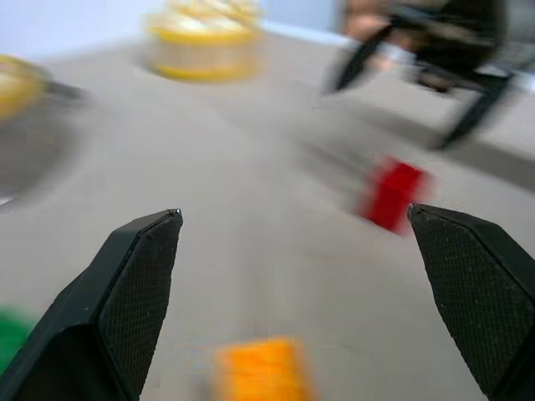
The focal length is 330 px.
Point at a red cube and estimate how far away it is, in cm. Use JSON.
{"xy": [394, 193], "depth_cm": 22.4}
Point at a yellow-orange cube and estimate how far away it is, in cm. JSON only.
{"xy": [260, 371], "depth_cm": 12.8}
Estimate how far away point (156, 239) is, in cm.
8.1
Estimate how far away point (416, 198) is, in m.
0.224
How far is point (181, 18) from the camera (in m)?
0.473
